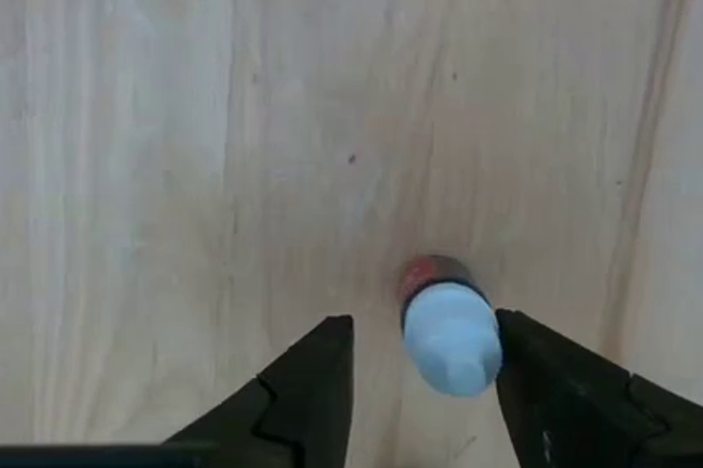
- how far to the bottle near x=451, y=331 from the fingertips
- 2.0 cm
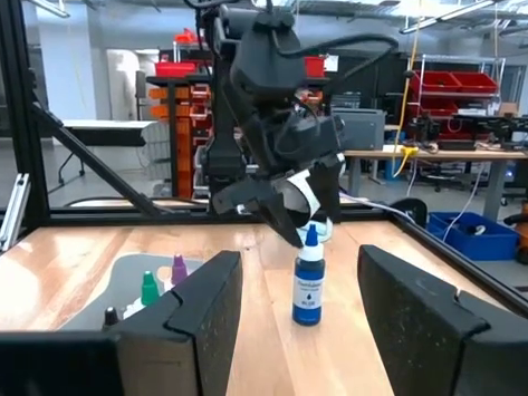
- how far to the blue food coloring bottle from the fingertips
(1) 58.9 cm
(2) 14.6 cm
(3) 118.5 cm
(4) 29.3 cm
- 4
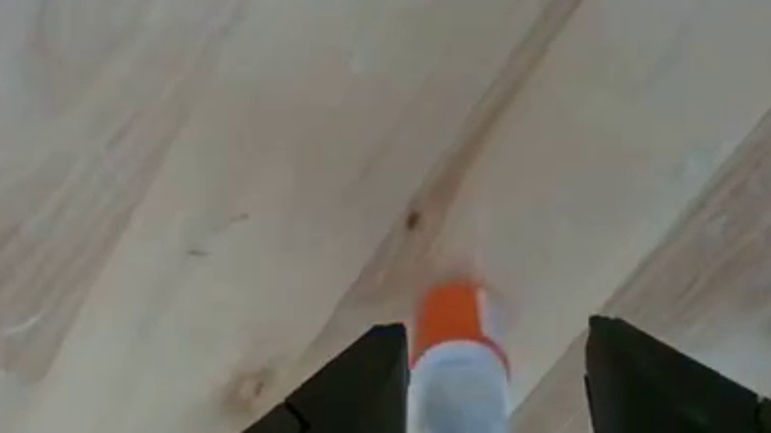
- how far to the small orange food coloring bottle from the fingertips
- 1.2 cm
